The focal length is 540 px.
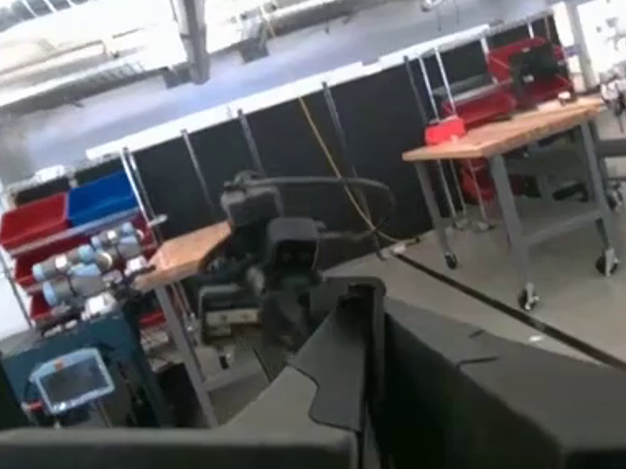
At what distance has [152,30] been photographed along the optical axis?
4.372 metres

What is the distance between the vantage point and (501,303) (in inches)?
132.47

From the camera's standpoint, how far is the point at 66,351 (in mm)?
2389

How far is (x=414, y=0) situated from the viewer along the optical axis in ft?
17.140

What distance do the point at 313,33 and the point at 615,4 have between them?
2.808 m

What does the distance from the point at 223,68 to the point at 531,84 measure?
2.798 m

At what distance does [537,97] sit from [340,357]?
477.0 centimetres

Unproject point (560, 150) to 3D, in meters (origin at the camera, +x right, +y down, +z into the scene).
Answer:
(1.714, -0.581, 3.662)

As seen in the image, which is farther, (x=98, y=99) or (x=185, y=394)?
(x=98, y=99)

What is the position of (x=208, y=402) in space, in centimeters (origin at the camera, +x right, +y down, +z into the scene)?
(-54.5, 87.6, 278.7)

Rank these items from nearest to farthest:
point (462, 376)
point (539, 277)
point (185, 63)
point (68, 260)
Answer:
point (462, 376), point (68, 260), point (539, 277), point (185, 63)

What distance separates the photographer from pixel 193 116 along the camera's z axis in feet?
16.457

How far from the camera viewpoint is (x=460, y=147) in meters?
3.314

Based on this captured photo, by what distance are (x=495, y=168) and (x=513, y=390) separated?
326.3 centimetres

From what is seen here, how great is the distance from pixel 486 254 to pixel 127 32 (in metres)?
3.445

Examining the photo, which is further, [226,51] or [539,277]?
[226,51]

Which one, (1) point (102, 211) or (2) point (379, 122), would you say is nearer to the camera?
(1) point (102, 211)

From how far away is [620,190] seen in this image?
4359 mm

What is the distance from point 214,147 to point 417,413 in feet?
15.718

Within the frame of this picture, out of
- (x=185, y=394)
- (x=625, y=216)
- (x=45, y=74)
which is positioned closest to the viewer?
(x=185, y=394)

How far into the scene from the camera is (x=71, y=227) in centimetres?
352.9

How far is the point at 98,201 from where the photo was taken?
3.609 m

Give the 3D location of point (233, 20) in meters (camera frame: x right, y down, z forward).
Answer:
(-0.717, -1.926, 4.747)
